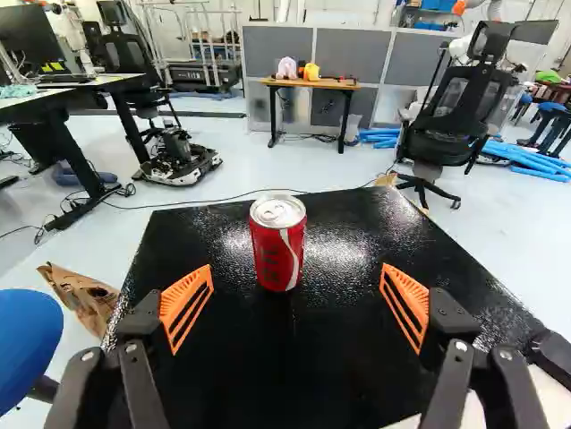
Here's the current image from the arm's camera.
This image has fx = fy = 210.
[request] Compute the depth of the small wooden table @ [307, 84] in camera coordinates. Round it.
[reply] I'd say 7 feet.
[request] Compute the depth of the surface at [518, 156] in camera coordinates. Round it.
[reply] I'd say 7 feet.
[request] Compute the depth of the surface at [387, 134] in camera coordinates. Round it.
[reply] I'd say 9 feet.
[request] Compute the depth of the black office chair @ [459, 115] in camera coordinates. Round it.
[reply] I'd say 4 feet.
[request] Compute the depth of the surface at [276, 155] in camera coordinates. Round it.
[reply] I'd say 8 feet.
[request] Compute the depth of the surface at [330, 183] in camera coordinates. Round it.
[reply] I'd say 7 feet.
[request] From the red drink can @ [278, 242], how far is the small wooden table @ [307, 84]? Round it.
[reply] I'd say 8 feet.
